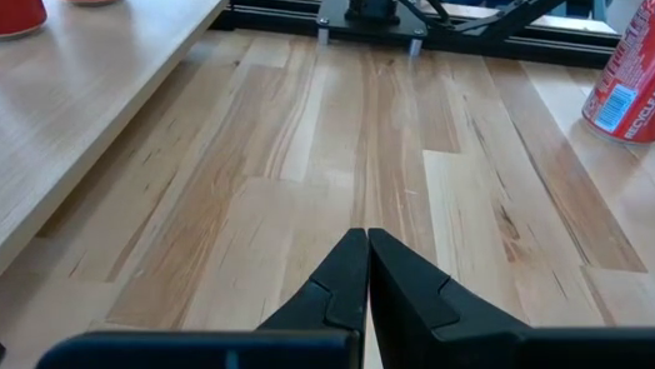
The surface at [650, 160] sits 33.6cm from the camera.
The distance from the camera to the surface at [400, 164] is 30.6cm.
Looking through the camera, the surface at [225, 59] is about 41.5cm away.
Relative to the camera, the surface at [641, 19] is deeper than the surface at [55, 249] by 8.4cm.
